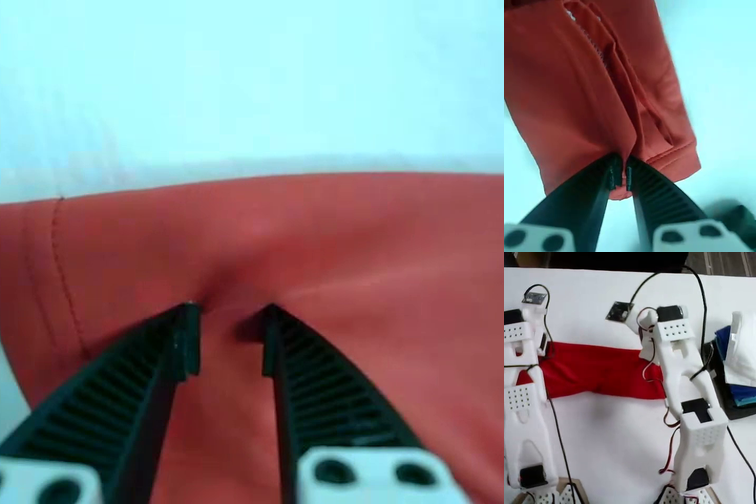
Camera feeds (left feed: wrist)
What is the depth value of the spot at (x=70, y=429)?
About 0.088 meters

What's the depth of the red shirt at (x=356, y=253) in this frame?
About 0.145 meters

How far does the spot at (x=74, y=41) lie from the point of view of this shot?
About 0.117 meters

